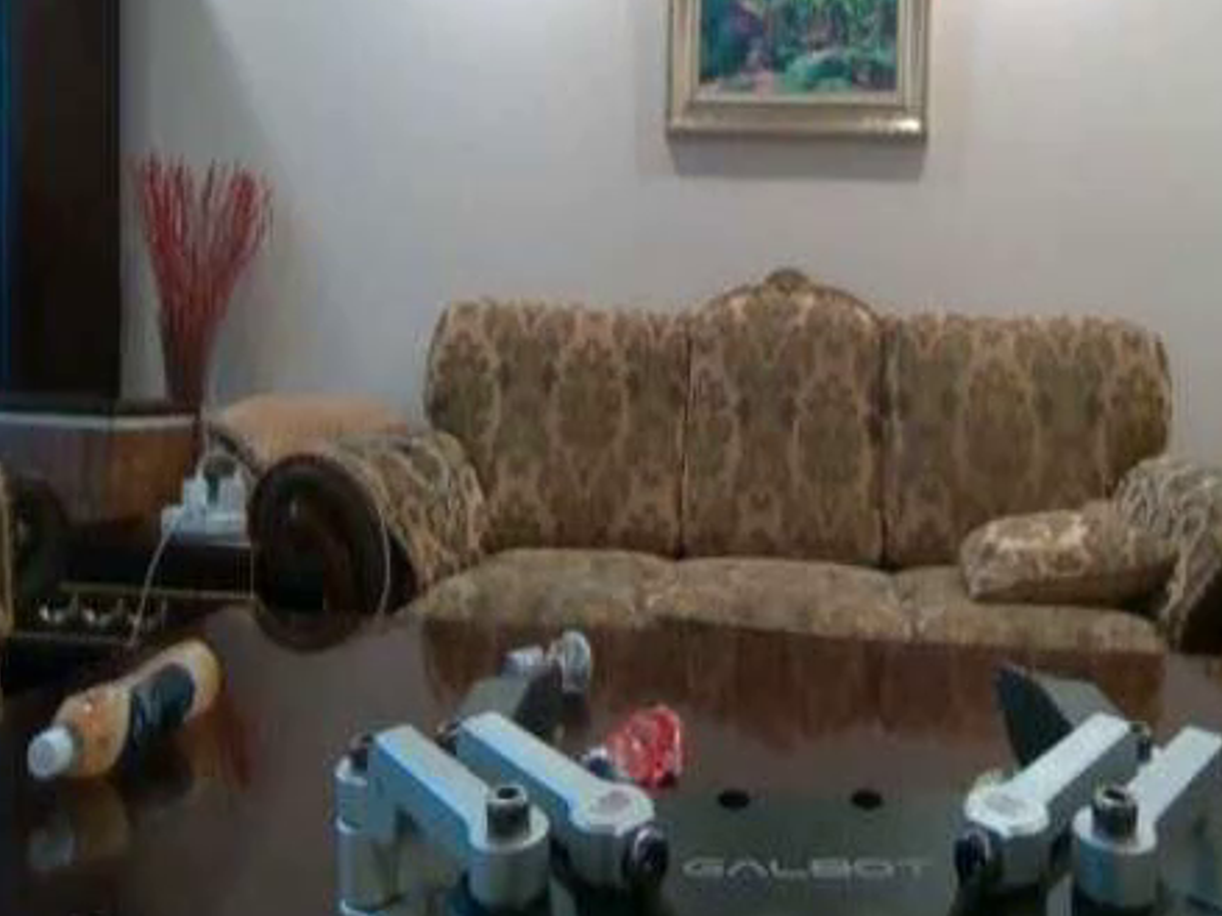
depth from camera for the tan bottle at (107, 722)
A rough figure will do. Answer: 87 cm or so.
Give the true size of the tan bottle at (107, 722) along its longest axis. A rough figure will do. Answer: My estimate is 21 cm.
